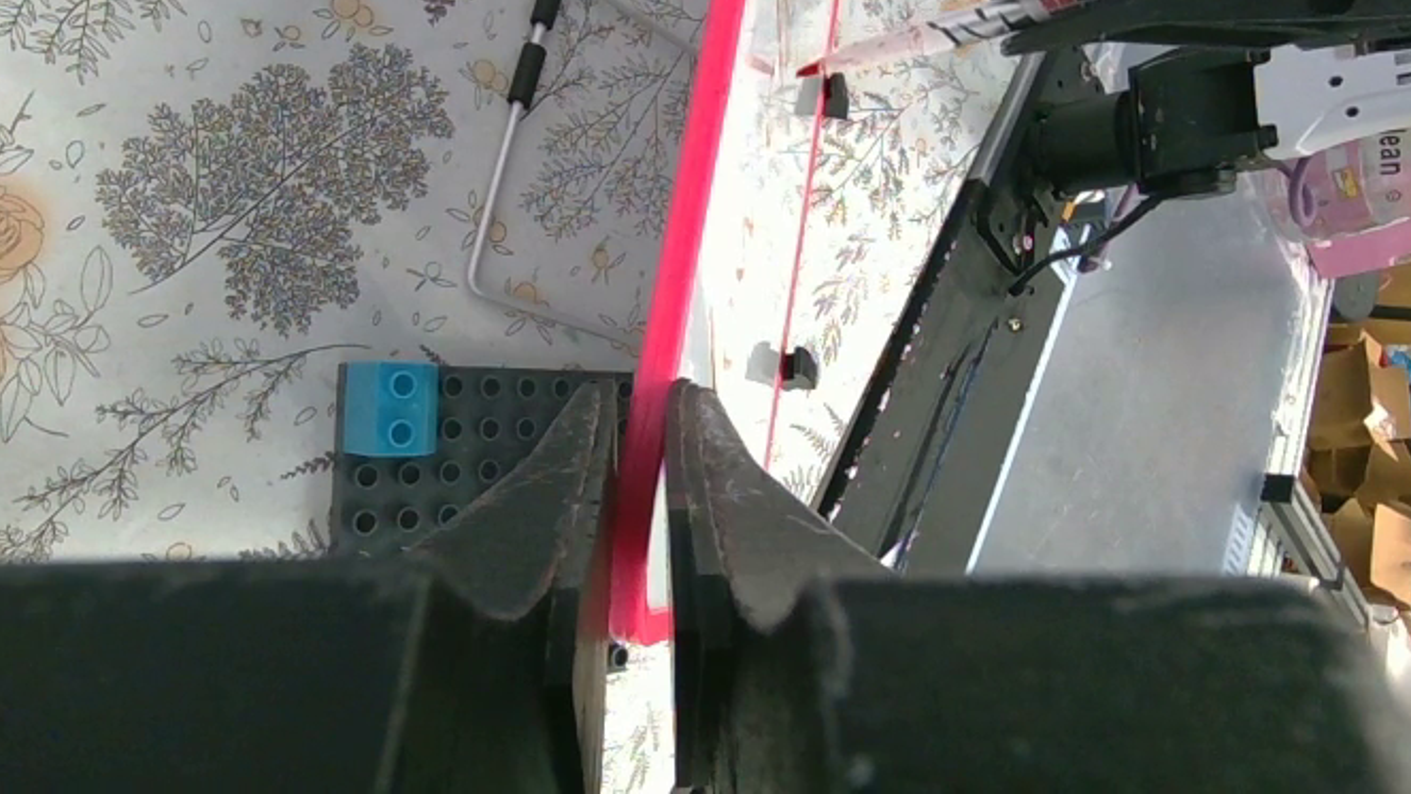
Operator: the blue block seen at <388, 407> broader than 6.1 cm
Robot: nope
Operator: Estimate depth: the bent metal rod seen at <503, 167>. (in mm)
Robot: approximately 378 mm
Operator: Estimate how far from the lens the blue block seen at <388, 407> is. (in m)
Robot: approximately 0.315 m
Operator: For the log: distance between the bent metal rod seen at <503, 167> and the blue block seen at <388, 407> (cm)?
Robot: approximately 11.5 cm
